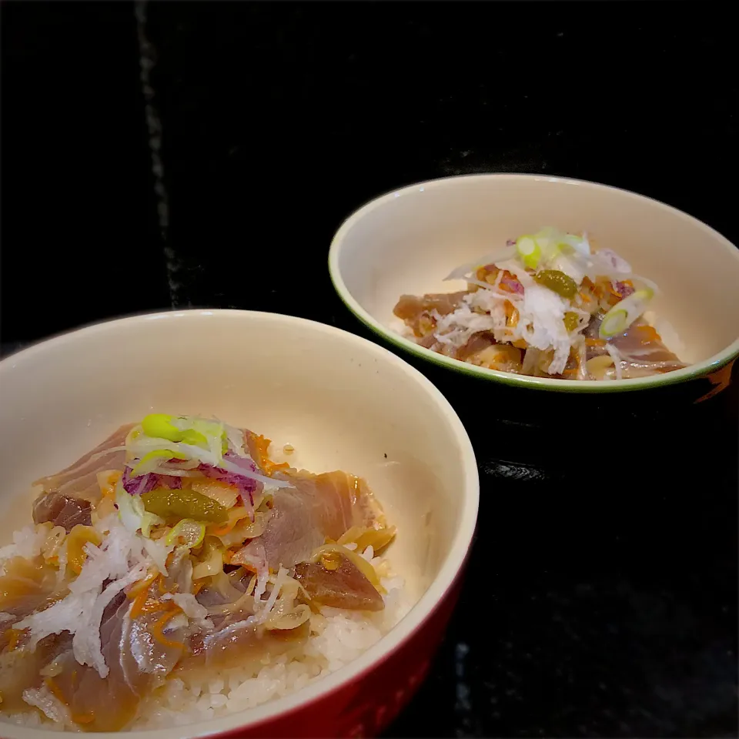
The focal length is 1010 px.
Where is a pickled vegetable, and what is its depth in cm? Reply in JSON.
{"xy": [184, 506], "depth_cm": 27.9}
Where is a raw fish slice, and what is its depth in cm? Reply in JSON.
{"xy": [89, 468], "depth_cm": 30.2}
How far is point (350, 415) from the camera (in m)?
0.322
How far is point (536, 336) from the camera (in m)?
0.352
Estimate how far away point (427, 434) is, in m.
0.290
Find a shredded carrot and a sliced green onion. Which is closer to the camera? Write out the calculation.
Shredded carrot: at (142, 593), depth ≈ 26.6 cm
Sliced green onion: at (624, 313), depth ≈ 37.3 cm
Compare the depths: 26.6 < 37.3
Answer: shredded carrot
